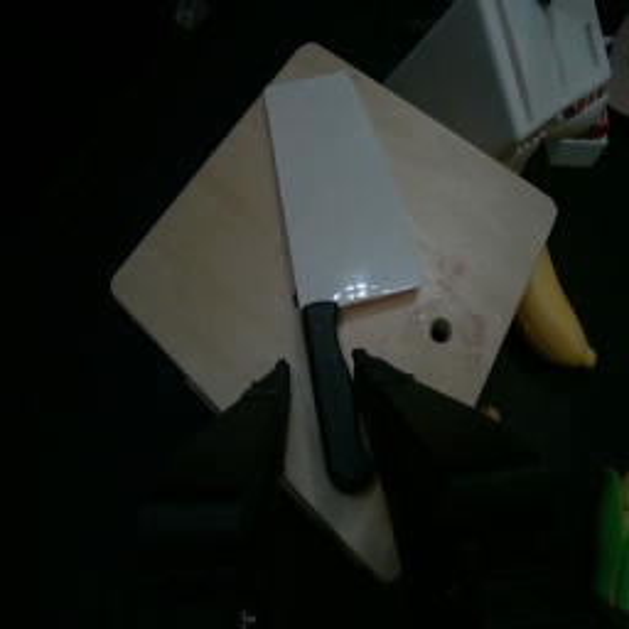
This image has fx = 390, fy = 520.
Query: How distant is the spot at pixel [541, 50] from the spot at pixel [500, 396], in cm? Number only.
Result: 16.3
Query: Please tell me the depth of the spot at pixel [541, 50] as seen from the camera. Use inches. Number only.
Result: 7.9
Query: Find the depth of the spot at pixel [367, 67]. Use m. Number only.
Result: 0.360
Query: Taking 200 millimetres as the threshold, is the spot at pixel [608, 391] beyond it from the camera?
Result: Yep
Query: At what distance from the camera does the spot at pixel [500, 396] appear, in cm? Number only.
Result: 27.0
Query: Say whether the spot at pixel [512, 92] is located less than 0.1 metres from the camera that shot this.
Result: Nope
